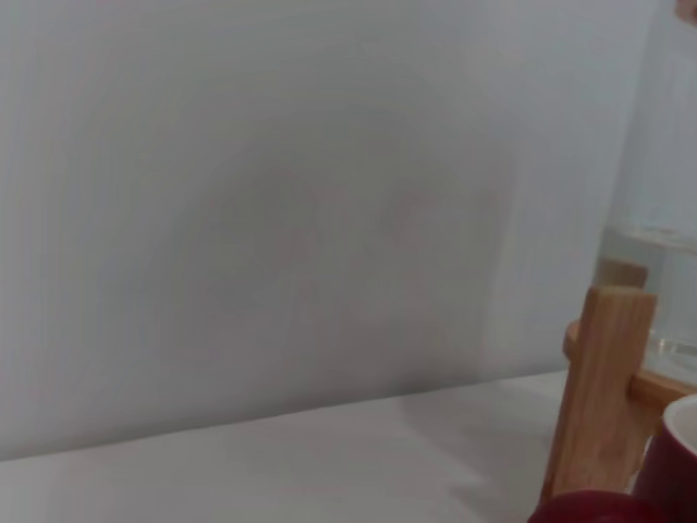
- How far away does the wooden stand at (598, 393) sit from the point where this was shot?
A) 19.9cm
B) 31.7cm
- B
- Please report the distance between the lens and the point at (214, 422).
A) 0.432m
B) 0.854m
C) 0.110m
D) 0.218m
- A
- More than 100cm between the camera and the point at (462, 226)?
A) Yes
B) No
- B
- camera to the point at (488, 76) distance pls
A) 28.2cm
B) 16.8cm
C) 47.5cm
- C
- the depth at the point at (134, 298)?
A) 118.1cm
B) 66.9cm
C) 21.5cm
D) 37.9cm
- D
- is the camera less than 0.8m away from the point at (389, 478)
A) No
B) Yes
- B
